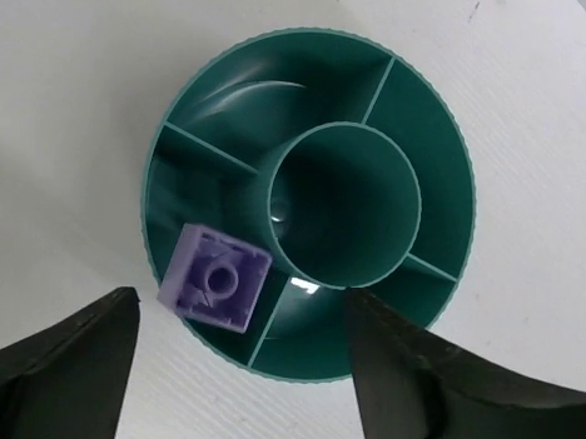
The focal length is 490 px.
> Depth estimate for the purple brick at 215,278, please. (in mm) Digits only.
197
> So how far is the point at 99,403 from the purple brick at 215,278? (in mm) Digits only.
90
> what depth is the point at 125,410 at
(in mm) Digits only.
269
